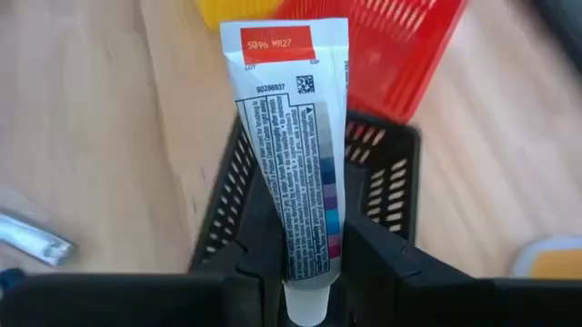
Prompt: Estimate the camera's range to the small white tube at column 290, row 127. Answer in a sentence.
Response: It's 0.080 m away.

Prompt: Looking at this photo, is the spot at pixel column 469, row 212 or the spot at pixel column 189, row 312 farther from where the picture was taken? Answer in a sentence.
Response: It's the spot at pixel column 469, row 212.

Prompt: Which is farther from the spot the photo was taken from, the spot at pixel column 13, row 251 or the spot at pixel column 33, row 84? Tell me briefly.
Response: Farther: the spot at pixel column 33, row 84

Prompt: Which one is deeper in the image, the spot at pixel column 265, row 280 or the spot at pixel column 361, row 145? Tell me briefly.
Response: Farther: the spot at pixel column 361, row 145

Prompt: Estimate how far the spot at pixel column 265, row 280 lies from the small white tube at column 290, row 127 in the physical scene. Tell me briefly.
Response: About 0.039 m apart.

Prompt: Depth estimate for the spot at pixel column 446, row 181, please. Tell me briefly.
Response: Approximately 0.234 m.

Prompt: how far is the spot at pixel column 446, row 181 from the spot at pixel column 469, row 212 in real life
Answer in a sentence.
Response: The distance is about 0.028 m.

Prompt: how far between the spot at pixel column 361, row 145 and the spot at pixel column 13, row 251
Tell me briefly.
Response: Roughly 0.232 m in a straight line.

